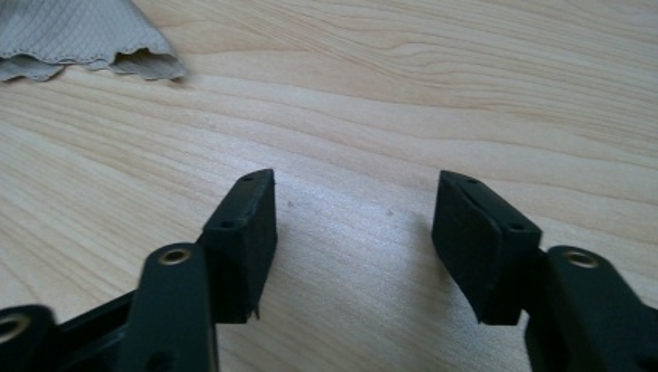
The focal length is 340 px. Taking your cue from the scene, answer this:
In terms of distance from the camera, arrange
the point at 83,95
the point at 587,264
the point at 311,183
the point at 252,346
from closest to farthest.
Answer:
the point at 587,264, the point at 252,346, the point at 311,183, the point at 83,95

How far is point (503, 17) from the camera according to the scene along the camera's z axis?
164 millimetres

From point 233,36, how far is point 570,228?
156mm

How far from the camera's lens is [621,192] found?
11.6 centimetres

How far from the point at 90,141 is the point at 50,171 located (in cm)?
1.6

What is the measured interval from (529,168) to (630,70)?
3.07 inches

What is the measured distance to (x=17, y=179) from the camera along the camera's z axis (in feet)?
0.387

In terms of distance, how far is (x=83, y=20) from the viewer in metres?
0.162

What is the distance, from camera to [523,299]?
6.9 cm

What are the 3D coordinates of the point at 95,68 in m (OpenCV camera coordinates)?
(-0.101, -0.051, 0.145)

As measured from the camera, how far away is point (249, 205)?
74 mm

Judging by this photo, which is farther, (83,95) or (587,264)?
(83,95)

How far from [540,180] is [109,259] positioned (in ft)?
0.476

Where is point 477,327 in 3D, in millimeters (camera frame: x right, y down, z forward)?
(42, 40, 94)

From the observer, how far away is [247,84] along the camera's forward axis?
141 millimetres

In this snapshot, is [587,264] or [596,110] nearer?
[587,264]

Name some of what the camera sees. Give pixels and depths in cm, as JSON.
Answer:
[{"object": "cloth", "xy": [78, 36], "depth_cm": 15.6}]

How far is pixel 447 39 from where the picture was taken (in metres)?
0.155
